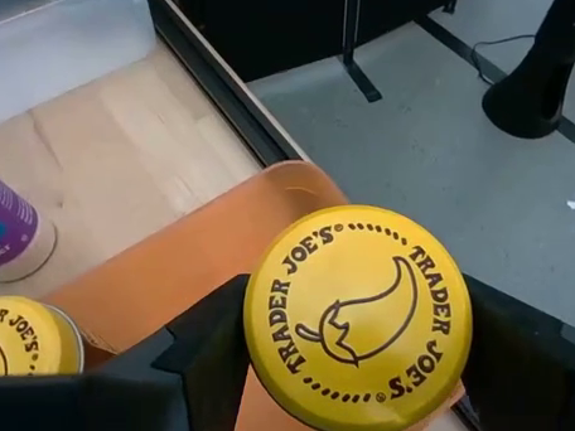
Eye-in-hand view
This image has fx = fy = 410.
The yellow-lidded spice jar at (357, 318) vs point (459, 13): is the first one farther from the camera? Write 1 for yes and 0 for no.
0
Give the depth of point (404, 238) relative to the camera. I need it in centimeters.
About 8.5cm.
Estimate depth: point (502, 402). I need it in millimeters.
About 72mm.
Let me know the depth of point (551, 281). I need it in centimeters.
About 106.1cm.
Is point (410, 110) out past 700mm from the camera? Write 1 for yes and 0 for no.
1
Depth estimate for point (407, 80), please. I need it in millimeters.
About 1468mm.
